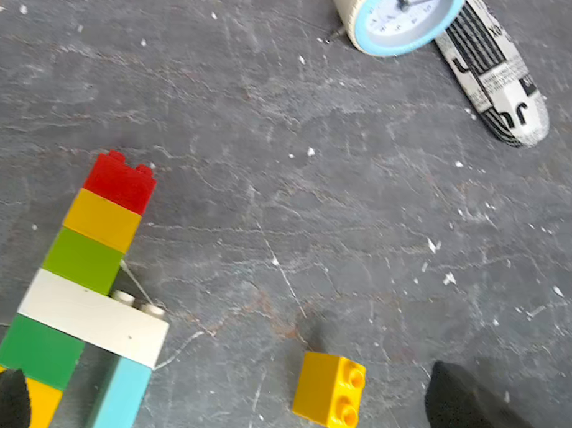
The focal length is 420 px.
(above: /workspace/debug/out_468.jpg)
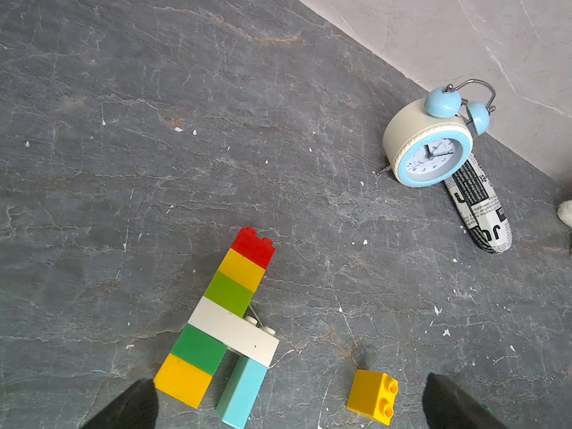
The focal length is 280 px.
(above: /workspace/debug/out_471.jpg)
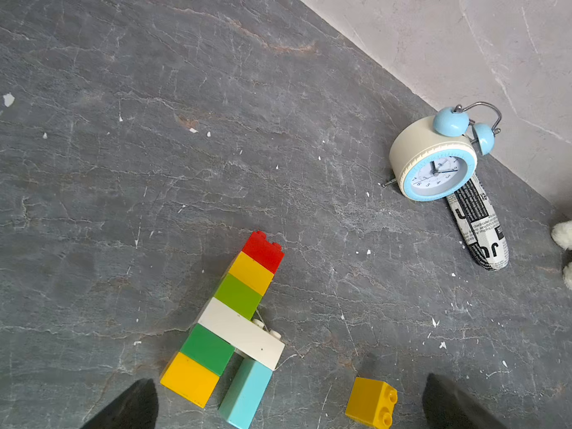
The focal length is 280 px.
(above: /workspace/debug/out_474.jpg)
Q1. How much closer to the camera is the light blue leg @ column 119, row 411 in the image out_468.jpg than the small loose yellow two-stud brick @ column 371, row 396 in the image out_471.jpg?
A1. 4.4 centimetres

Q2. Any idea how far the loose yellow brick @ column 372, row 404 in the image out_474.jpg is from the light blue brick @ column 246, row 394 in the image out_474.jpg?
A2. 10.6 centimetres

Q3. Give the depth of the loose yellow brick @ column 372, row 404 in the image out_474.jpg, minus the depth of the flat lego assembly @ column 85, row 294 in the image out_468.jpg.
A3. 3.7 centimetres

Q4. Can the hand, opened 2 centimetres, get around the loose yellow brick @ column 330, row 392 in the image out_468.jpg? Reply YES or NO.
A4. NO

